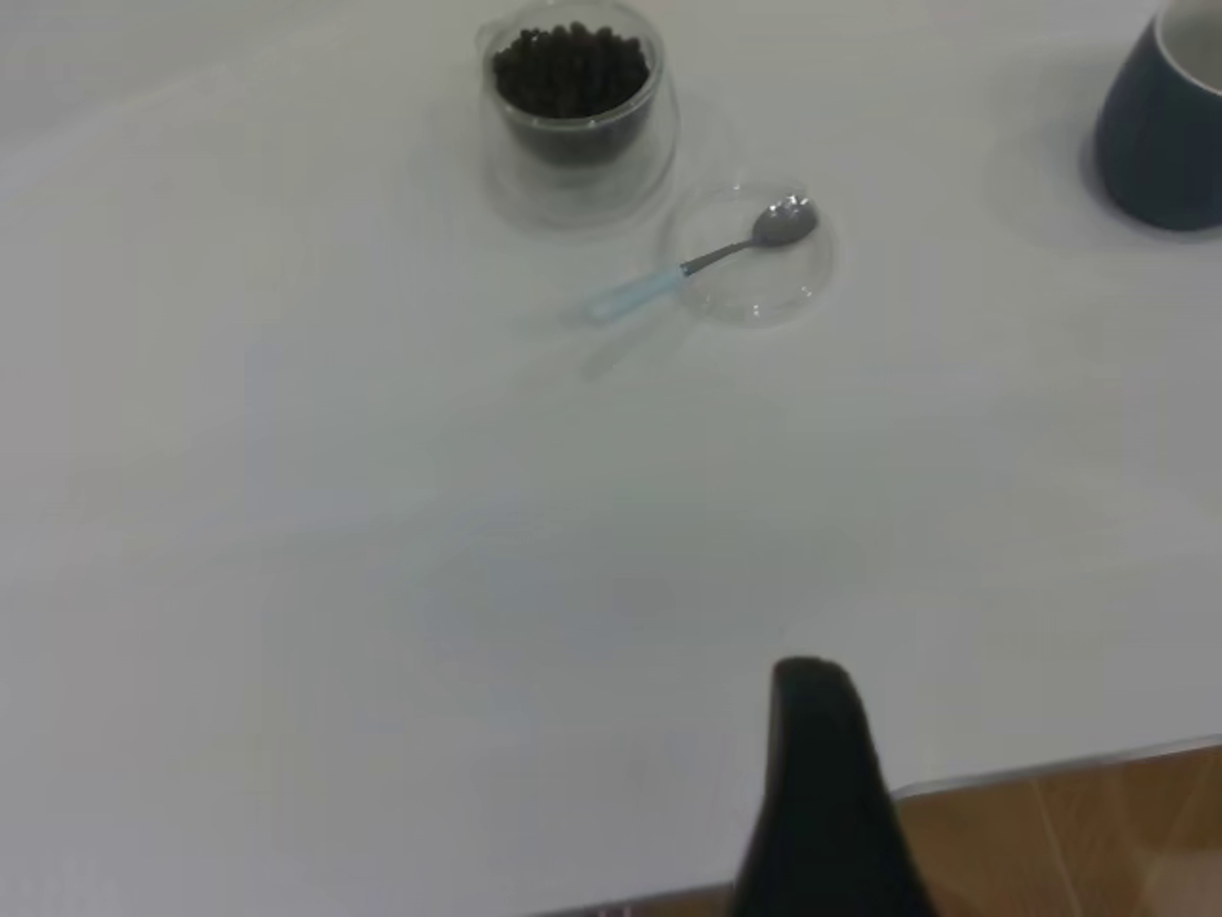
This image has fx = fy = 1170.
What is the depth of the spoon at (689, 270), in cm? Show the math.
Physical span ≈ 12.9 cm
Edges: (590, 320), (814, 208)
Apparent span = √((814 − 590)² + (320 − 208)²) = 250 px
Depth = focal length × physical span ÷ apparent span = 1170 × 12.9 ÷ 250 = 60.4 cm
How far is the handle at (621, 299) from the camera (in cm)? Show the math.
Physical span ≈ 5.4 cm
Edges: (586, 317), (682, 269)
Apparent span = √((682 − 586)² + (317 − 269)²) = 107 px
Depth = focal length × physical span ÷ apparent span = 1170 × 5.4 ÷ 107 = 59.0 cm
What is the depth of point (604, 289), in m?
0.579
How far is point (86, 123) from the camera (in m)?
0.641
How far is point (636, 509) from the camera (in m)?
0.523
